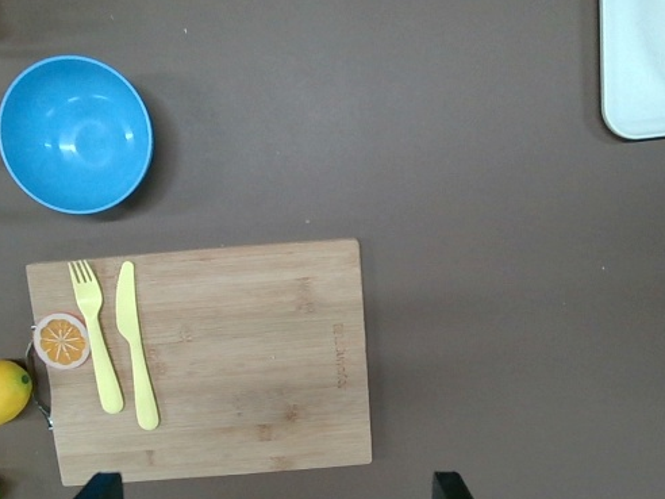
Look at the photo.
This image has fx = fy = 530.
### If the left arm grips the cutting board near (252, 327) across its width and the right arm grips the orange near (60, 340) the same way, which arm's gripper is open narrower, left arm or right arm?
Right arm

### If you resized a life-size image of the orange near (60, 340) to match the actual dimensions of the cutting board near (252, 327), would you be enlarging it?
Yes

